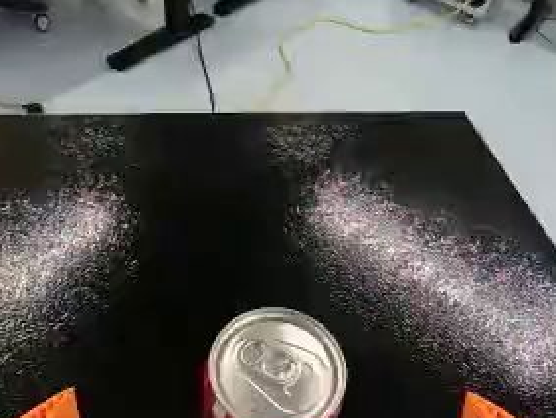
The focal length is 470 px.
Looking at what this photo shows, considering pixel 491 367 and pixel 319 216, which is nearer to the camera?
pixel 491 367

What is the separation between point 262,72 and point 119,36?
0.616 meters

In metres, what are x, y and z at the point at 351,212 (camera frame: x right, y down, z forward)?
(0.060, 0.005, 0.403)

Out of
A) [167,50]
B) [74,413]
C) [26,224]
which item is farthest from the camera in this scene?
[167,50]

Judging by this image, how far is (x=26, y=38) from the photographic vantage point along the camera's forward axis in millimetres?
2032

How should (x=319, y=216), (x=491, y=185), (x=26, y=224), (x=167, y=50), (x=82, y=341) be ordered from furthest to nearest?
(x=167, y=50) → (x=491, y=185) → (x=319, y=216) → (x=26, y=224) → (x=82, y=341)

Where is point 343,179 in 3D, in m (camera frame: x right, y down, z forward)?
(0.057, -0.024, 0.431)

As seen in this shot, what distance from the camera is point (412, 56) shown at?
2438 millimetres

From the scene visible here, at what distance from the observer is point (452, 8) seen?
2.890m

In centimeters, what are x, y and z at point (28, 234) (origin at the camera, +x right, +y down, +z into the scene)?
(-17.8, 1.9, 33.8)

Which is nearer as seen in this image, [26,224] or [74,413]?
[74,413]

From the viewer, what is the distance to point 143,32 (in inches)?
86.67

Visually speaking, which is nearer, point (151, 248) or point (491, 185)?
point (151, 248)

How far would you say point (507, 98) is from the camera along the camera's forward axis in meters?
2.317

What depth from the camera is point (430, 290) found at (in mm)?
353

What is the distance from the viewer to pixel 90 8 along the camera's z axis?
89.66 inches

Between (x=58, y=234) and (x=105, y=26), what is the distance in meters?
2.082

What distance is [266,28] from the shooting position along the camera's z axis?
2401 millimetres

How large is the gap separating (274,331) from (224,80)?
193.8 centimetres

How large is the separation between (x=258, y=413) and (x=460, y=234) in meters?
0.283

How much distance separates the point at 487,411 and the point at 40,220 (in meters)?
0.321

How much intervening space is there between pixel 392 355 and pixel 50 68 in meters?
1.957

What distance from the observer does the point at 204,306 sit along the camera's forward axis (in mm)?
317
